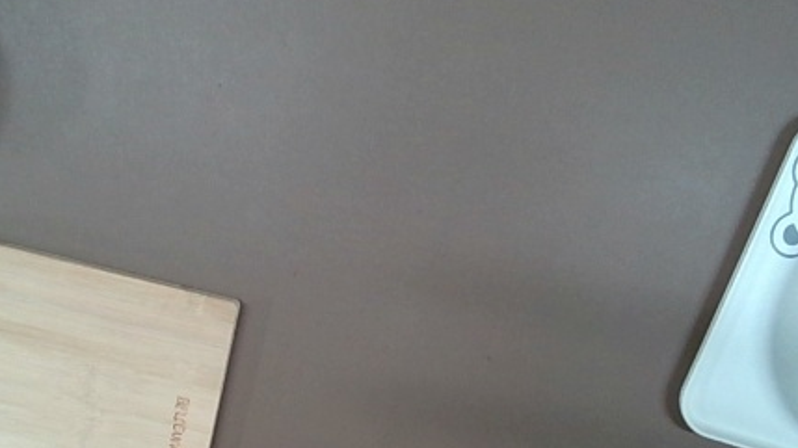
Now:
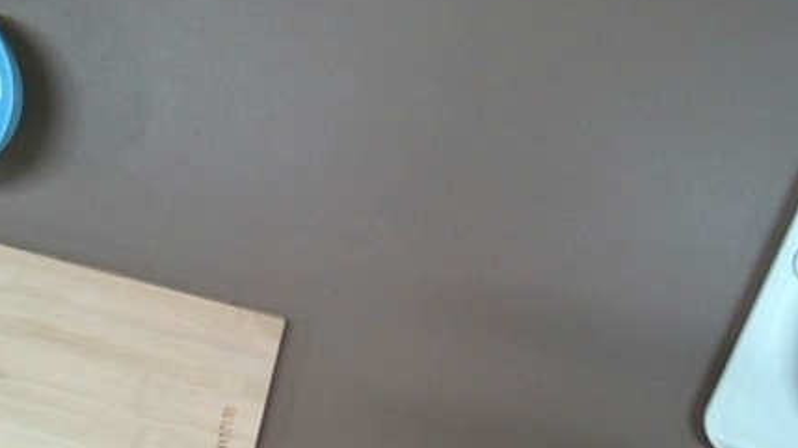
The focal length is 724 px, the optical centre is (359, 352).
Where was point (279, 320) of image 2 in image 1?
[234, 304]
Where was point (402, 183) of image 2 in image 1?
[361, 155]
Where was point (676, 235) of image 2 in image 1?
[649, 207]
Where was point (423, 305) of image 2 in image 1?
[385, 286]
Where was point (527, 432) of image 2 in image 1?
[497, 416]
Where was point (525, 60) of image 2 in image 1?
[489, 22]
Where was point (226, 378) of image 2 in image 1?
[178, 366]
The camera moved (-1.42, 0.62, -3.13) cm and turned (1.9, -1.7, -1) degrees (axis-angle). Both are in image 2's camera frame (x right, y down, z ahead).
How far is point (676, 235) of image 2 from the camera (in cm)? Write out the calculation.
In image 1: (649, 207)
Lens distortion: small
Without the rotation = (649, 207) rotated by (-1.9, 1.7, 1) degrees = (675, 235)
Shift in x = 675 - 676 = -1 px, too small to triangulate
Estimated depth ~ 57.5 cm
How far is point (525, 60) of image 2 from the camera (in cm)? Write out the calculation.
In image 1: (489, 22)
Lens distortion: small
Without the rotation = (489, 22) rotated by (-1.9, 1.7, 1) degrees = (515, 51)
Shift in x = 515 - 525 = -10 px
Pixels from centre = 515 - 359 = 156 px
Depth = (focal length * move right - pixels from centre * move ahead) / shift = (724 * (-1.42) - 156 * (-3.13)) / (-10) = (-1028.08 - (-488.28)) / (-10) = -539.8 / (-10) = 54.0 cm
